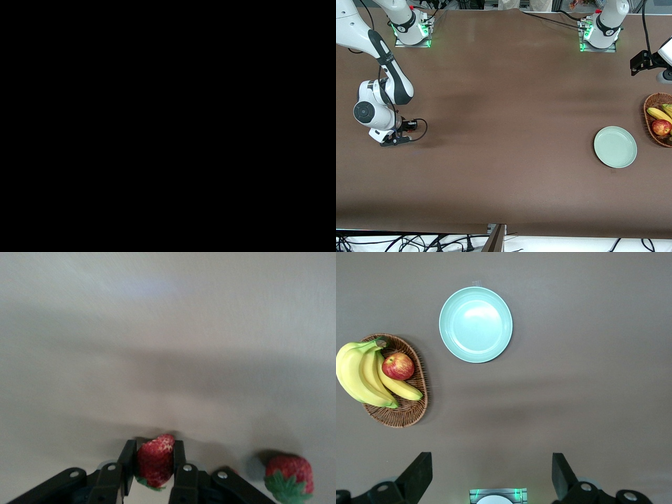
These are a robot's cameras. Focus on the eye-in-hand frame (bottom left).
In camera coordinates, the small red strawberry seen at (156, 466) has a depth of 136 mm.
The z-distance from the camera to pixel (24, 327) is 140 mm.
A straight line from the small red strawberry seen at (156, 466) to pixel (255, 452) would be 83 mm long.
